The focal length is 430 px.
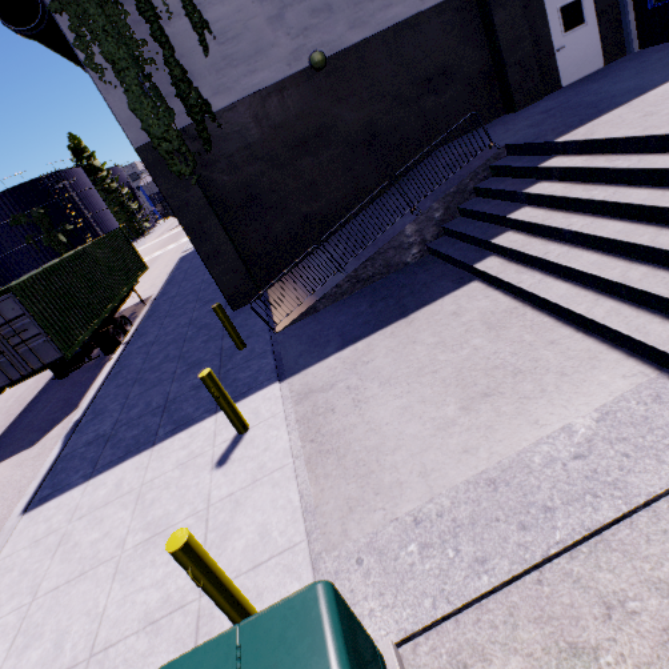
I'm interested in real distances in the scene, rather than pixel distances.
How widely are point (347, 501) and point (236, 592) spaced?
4.64 ft

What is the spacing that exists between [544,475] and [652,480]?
0.83 m

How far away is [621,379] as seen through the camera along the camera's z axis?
460 centimetres

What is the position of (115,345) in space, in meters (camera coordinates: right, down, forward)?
(-7.90, 0.35, 15.49)

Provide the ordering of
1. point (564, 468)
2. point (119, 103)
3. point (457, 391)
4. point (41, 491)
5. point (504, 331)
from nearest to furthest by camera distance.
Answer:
point (564, 468), point (457, 391), point (504, 331), point (41, 491), point (119, 103)

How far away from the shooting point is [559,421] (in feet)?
14.8

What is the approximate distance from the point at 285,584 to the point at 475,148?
1009 centimetres

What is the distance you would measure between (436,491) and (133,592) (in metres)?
3.64

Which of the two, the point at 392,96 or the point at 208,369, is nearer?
the point at 208,369

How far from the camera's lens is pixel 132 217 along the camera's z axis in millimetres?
69598

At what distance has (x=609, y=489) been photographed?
374 cm

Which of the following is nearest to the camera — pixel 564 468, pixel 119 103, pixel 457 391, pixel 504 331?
pixel 564 468

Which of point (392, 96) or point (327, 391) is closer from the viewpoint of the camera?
point (327, 391)

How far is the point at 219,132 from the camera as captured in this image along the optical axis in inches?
436

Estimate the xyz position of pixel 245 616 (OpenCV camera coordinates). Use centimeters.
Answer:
(-80, 253, 405)

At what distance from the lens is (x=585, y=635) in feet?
10.2

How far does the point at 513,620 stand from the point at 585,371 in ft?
9.12

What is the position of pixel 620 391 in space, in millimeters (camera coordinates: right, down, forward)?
(2986, 574, 4484)

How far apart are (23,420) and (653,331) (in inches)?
625

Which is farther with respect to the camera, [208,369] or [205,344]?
[205,344]

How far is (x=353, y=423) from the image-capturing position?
234 inches

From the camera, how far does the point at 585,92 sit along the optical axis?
1023cm

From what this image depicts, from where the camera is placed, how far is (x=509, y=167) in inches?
341
